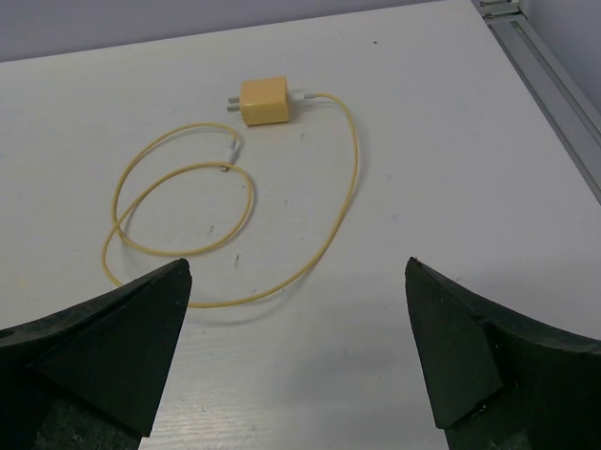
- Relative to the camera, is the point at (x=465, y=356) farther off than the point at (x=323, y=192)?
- No
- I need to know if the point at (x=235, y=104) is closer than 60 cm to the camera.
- Yes
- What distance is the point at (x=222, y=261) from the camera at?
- 27.8 cm
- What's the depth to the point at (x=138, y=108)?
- 39.4 cm
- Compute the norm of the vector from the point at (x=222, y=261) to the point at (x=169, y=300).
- 14.9 cm
